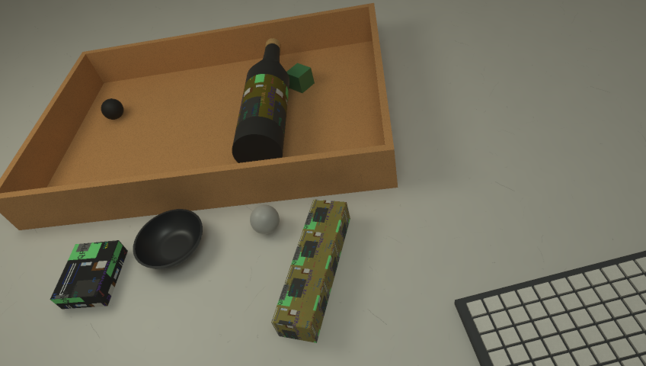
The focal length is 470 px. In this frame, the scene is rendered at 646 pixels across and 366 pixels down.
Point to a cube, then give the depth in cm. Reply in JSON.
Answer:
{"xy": [300, 78], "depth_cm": 82.9}

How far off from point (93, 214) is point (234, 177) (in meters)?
0.243

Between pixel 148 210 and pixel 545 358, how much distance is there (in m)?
0.557

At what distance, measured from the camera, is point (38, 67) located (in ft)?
3.661

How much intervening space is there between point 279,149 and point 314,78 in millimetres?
236

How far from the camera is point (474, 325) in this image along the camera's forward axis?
496mm

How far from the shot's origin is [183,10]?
46.62 inches

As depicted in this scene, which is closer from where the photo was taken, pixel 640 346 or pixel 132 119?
pixel 640 346

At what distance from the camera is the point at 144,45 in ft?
3.070

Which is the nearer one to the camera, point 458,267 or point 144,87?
point 458,267

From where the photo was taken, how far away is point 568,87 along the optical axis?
73.7 centimetres

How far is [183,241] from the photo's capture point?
0.661 metres

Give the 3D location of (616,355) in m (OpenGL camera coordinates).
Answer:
(0.283, -0.167, -0.451)

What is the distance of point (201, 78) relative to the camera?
944mm

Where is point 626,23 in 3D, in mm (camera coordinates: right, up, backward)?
(533, 280, -820)

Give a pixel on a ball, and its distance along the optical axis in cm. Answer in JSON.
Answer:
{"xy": [112, 109], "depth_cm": 87.4}

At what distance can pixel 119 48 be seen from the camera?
0.941m

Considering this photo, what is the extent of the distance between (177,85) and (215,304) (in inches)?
20.58

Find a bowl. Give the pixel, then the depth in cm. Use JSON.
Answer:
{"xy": [167, 239], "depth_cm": 67.0}

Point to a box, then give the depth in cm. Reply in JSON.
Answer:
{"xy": [312, 272], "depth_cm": 54.9}
